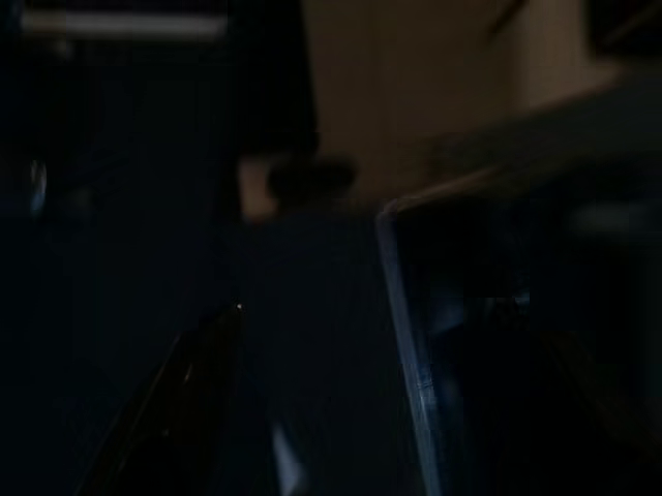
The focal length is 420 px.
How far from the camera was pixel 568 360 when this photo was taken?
0.076m

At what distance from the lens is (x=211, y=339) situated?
89 mm

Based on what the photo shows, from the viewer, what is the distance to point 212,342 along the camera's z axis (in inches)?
3.46

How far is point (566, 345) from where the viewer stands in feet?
0.263
